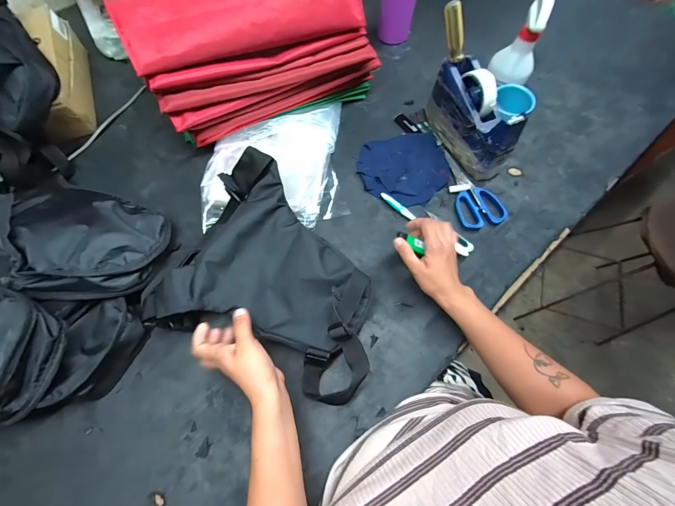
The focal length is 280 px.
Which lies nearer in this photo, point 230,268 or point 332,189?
point 230,268

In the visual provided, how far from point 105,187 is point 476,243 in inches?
26.51

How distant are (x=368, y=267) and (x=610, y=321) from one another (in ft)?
4.069

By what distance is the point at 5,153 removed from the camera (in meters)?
0.453

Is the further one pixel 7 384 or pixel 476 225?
pixel 476 225

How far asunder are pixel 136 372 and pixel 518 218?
0.665 meters

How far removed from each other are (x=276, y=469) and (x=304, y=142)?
51.6cm

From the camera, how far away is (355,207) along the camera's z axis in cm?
52.0

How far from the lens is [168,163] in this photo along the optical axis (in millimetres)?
562

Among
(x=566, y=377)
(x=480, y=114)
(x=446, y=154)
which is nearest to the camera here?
(x=566, y=377)

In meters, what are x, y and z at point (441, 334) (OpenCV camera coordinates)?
(0.156, 0.122, 0.425)

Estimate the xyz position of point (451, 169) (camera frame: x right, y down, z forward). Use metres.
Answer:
(0.221, -0.162, 0.549)

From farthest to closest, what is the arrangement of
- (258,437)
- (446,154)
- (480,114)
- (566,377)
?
(446,154) > (480,114) > (566,377) > (258,437)

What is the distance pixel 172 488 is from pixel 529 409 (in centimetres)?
45.7

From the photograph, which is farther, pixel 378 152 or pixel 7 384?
pixel 378 152

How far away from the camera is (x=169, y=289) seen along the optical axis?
38.0 cm

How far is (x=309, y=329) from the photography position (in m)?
0.395

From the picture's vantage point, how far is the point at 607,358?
1142 mm

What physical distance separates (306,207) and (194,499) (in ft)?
1.429

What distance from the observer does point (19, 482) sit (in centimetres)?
36.5

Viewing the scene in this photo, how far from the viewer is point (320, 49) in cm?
50.2

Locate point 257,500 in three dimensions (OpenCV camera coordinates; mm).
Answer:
(-82, 251, 287)

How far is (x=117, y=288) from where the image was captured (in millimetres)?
400
